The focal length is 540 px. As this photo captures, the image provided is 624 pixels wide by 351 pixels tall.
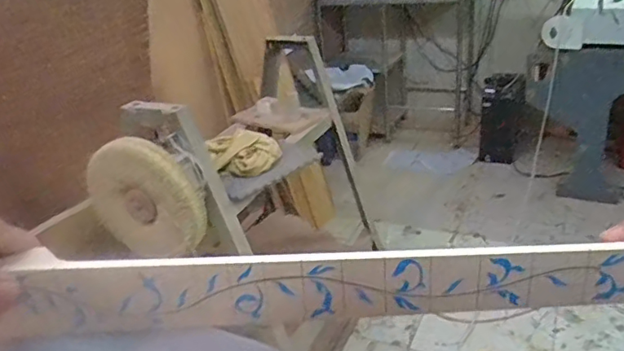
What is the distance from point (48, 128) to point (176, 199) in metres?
0.432

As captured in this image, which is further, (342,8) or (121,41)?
(342,8)

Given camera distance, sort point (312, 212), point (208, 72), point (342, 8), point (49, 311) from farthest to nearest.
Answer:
point (342, 8)
point (312, 212)
point (208, 72)
point (49, 311)

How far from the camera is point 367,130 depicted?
2.707 m

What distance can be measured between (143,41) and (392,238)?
3.615 ft

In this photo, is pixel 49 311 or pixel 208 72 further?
pixel 208 72

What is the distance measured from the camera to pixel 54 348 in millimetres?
367

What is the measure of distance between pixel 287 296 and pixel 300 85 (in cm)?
206.7

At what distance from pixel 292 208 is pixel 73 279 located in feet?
5.807

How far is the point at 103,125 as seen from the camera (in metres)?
1.338

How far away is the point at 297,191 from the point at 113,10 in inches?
40.46

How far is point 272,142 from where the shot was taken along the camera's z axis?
1385 mm

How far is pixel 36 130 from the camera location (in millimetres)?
1193

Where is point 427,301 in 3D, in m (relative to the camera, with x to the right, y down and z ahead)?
(0.076, 0.083, 0.352)

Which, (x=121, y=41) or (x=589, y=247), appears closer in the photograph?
(x=589, y=247)

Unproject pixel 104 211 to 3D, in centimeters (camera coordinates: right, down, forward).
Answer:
(-42.4, 7.3, 110.9)

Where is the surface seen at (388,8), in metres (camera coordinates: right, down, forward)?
(0.388, -0.846, 2.713)

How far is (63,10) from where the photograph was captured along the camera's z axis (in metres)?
1.172

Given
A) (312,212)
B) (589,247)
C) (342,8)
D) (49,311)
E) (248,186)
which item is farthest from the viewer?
(342,8)

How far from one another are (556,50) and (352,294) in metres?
1.969

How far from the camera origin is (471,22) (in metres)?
2.741

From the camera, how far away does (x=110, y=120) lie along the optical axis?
1.350m

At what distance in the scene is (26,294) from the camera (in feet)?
1.188
